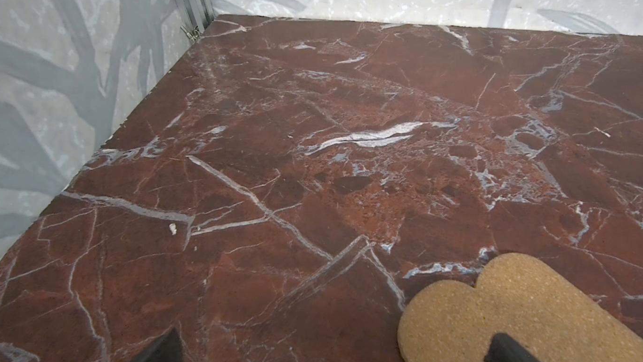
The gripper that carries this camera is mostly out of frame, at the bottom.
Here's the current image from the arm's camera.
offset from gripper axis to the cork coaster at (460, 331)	Right 6.3 cm, down 4.7 cm.
